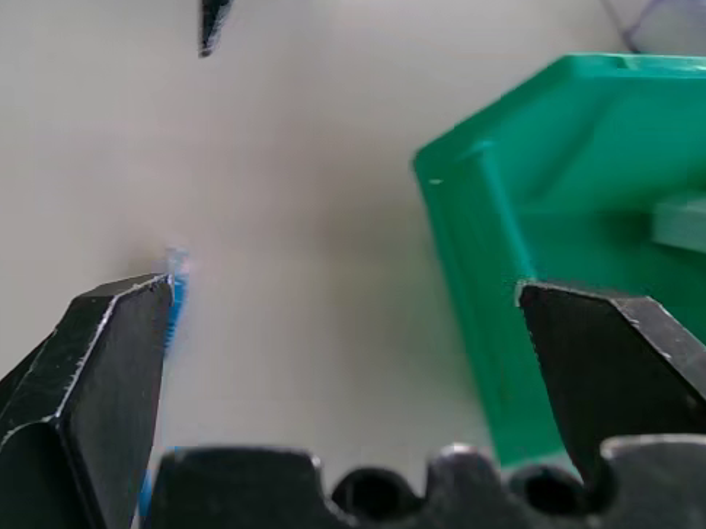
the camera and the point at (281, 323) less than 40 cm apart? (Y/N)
Y

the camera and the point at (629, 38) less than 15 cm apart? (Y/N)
N

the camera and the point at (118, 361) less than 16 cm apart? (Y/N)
Y

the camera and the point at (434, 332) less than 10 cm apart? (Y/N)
N

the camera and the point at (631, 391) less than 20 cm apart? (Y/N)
Y

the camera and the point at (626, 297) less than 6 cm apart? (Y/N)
N

